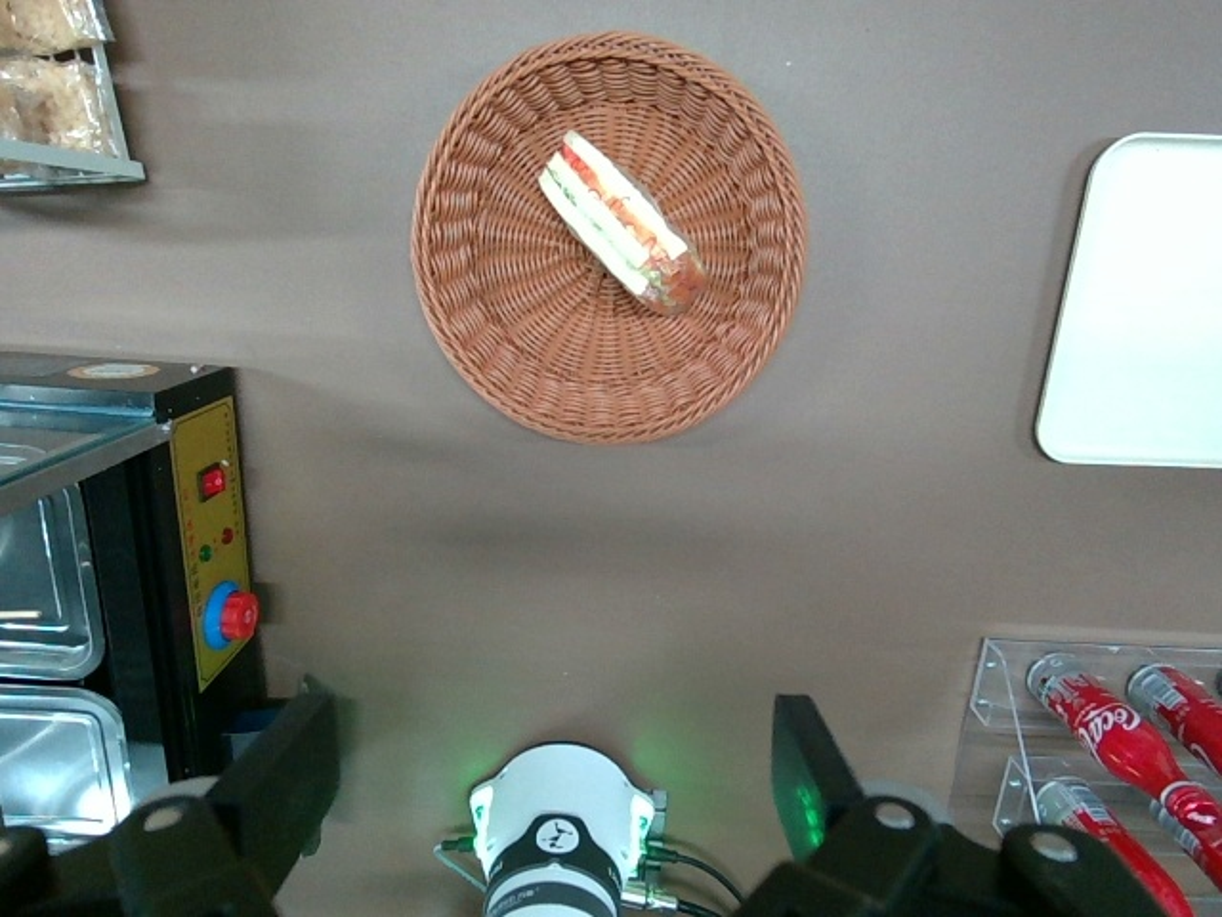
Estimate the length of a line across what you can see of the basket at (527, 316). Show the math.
Physical span ≈ 29.0 cm
Edge pixels: (413, 237), (804, 237)
Span in pixels = 804 − 413 = 391 px
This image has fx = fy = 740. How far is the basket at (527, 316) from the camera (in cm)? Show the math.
Depth = focal length × physical span / span in pixels = 740 × 29.0 / 391 = 54.9 cm
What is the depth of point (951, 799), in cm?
76.4
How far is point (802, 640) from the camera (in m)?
0.710
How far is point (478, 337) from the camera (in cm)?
59.5
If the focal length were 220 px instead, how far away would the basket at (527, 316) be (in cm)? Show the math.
Depth = focal length × physical span / span in pixels = 220 × 29.0 / 391 = 16.3 cm
